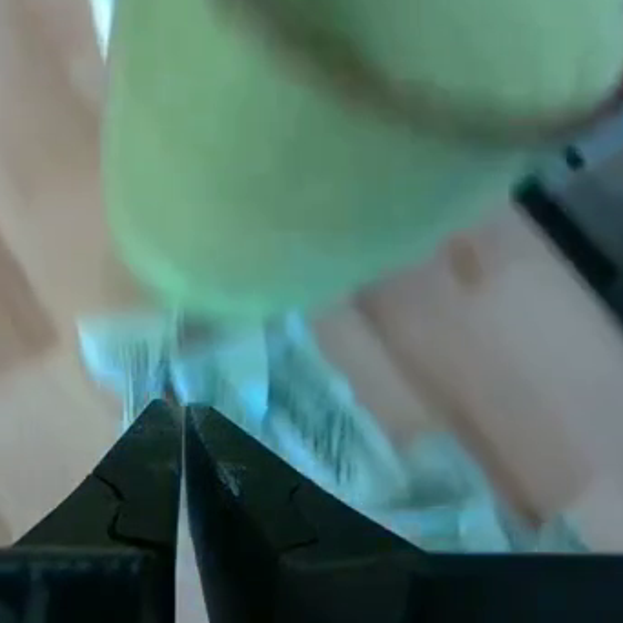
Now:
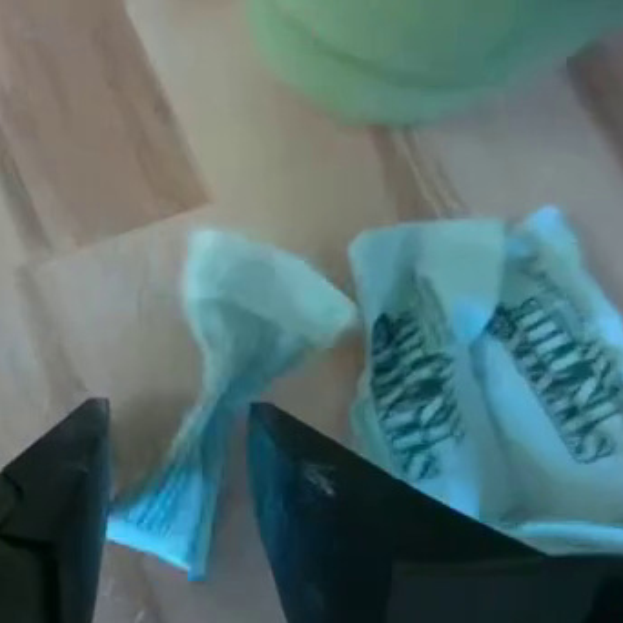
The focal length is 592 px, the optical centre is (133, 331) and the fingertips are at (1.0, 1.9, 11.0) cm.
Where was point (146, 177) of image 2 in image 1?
[16, 329]
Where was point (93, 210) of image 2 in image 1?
out of view
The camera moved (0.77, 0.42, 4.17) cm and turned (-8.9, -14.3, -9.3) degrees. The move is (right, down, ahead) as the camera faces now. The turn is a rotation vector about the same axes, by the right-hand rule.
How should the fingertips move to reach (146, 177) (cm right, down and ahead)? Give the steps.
Same point in image 1: (16, 329)
Lens distortion: small
Without the rotation = (16, 329) rotated by (8.9, 14.3, 9.3) degrees = (174, 230)
Shift in y = 230 - 177 = 53 px
Pixels from centre = 230 - 331 = -101 px
Depth = (focal length · move down - pixels from centre · move ahead) / shift = (592 · 0.42 - (-101) · 4.17) / 53 = (248.64 - (-421.17)) / 53 = 669.81 / 53 = 12.6 cm
Right of the camera = (x - centre x) · depth / focal length = (146 - 133) · 12.6 / 592 = 0.3 cm
Down from the camera = (y - centre y) · depth / focal length = (177 - 331) · 12.6 / 592 = -3.3 cm
Offset = (right, down, depth) - fingertips = (0.3, -3.3, 12.6) - (1.0, 1.9, 11.0) = (-0.7, -5.2, 1.6) cm
Would closing now pinch that exact spot? no
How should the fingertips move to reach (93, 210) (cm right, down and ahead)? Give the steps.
Same point in image 1: out of view, so can't triangulate
Depth ≈ 12.3 cm
Right of the camera = (x - centre x) · depth / focal length = (93 - 133) · 12.3 / 592 = -0.8 cm
Down from the camera = (y - centre y) · depth / focal length = (210 - 331) · 12.3 / 592 = -2.5 cm
Offset = (right, down, depth) - fingertips = (-0.8, -2.5, 12.3) - (1.0, 1.9, 11.0) = (-1.8, -4.4, 1.3) cm
Would closing now pinch that exact spot? no
